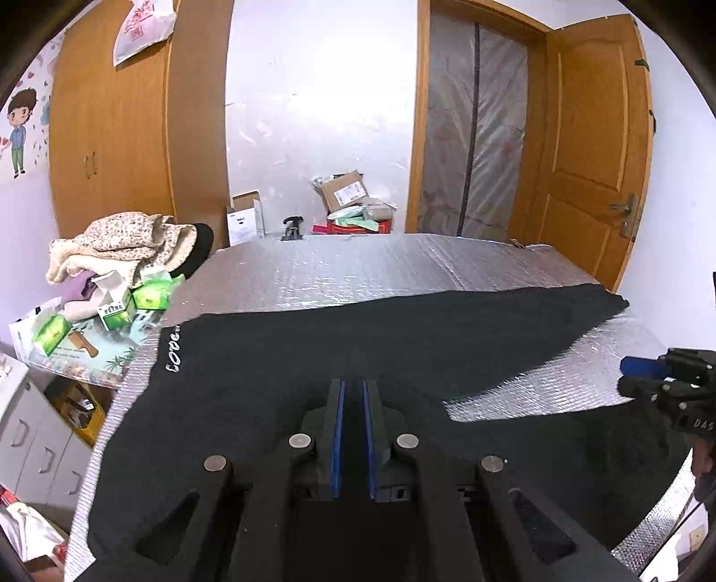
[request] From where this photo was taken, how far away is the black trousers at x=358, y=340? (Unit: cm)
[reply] 29.0 cm
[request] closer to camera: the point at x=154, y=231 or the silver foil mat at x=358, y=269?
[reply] the silver foil mat at x=358, y=269
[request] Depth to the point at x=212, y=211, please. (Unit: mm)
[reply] 1081 mm
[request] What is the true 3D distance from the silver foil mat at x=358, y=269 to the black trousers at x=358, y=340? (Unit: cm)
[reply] 19.6 cm
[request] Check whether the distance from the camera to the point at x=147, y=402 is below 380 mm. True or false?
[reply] true
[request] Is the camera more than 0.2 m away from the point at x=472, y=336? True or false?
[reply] true
